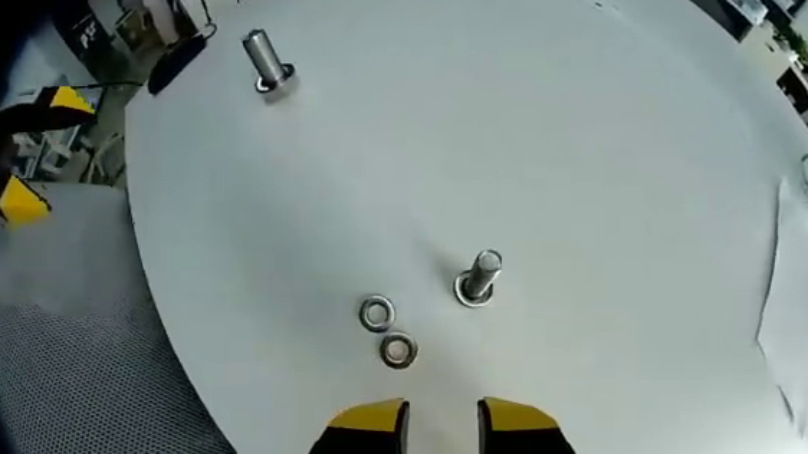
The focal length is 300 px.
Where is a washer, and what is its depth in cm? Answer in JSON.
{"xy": [373, 302], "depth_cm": 15.9}
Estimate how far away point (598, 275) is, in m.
0.16
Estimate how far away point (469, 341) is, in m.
0.15
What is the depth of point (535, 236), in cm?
16.6
